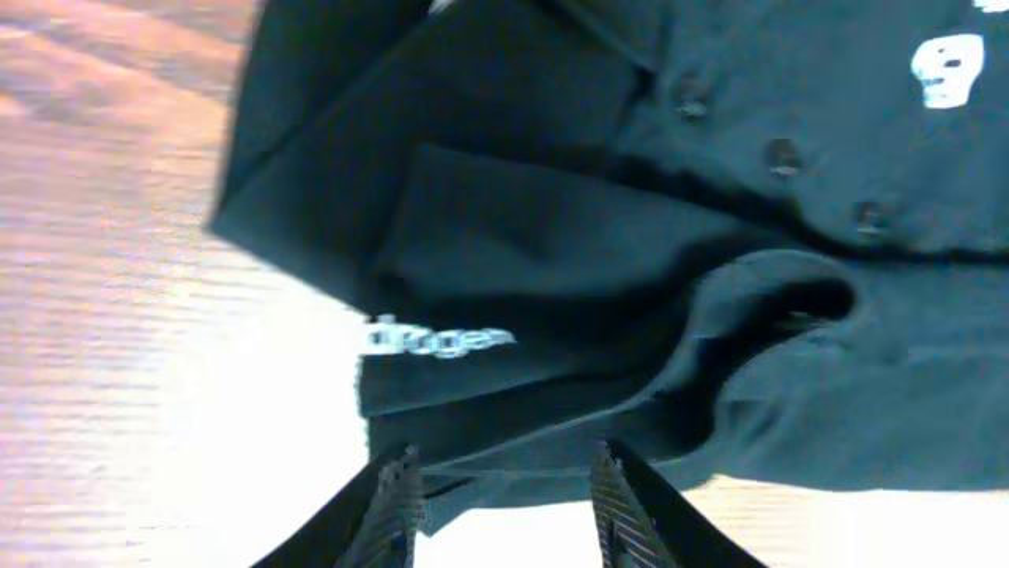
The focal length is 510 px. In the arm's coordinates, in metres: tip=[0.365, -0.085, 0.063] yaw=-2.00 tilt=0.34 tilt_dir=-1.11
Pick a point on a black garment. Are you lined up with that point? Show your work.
Black garment: at (748, 227)
Where the gripper would land: (476, 398)
Gap right in the picture ~ 0.080 m
Gap up in the picture ~ 0.040 m
Picture right, in the arm's axes = (cos(yaw), sin(yaw)) = (cos(-2.00), sin(-2.00)) = (-0.416, -0.909)
Picture up, in the arm's axes = (-sin(yaw), cos(yaw)) = (0.909, -0.416)
Move = gap right * picture right + gap up * picture up = 0.080 * (-0.416, -0.909) + 0.040 * (0.909, -0.416) = (0.003, -0.089) m
Target = tip + move = (0.365, -0.085) + (0.003, -0.089) = (0.368, -0.174) m
Length of the move = sqrt(0.003**2 + (-0.089)**2) = 0.089 m
Lined up (within 0.02 m)? 0.089 >= 0.02, so no
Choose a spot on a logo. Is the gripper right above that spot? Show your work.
Logo: at (394, 338)
Where the gripper would land: (476, 398)
Gap right in the picture ~ -0.019 m
Gap up in the picture ~ 0.015 m
Picture right, in the arm's axes = (cos(yaw), sin(yaw)) = (cos(-2.00), sin(-2.00)) = (-0.416, -0.909)
Picture up, in the arm's axes = (-sin(yaw), cos(yaw)) = (0.909, -0.416)
Move = gap right * picture right + gap up * picture up = -0.019 * (-0.416, -0.909) + 0.015 * (0.909, -0.416) = (0.022, 0.011) m
Target = tip + move = (0.365, -0.085) + (0.022, 0.011) = (0.387, -0.074) m
Length of the move = sqrt(0.022**2 + 0.011**2) = 0.025 m
Lined up (within 0.02 m)? 0.025 >= 0.02, so no
